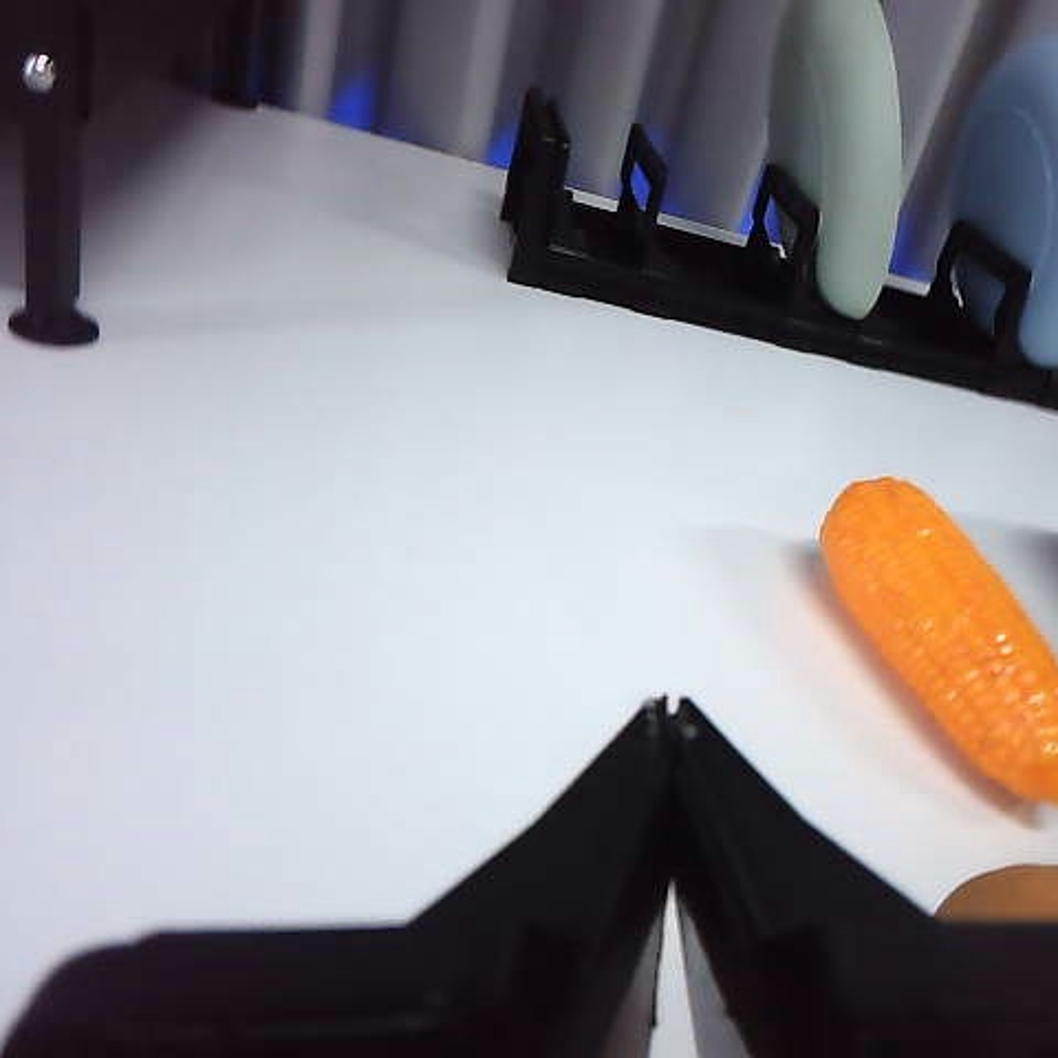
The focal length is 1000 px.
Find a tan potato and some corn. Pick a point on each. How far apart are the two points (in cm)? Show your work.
Tan potato: at (1032, 891), depth ≈ 21.5 cm
Corn: at (909, 574), depth ≈ 32.7 cm
Gap in the image plane ≈ 6.3 cm
Depth gap = 32.7 − 21.5 = 11.2 cm
Distance = √(gap in the image plane² + depth gap²) = √(6.3² + 11.2²) = 12.9 cm
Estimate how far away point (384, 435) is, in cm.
37.2
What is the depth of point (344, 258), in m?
0.493
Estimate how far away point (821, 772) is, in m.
0.296
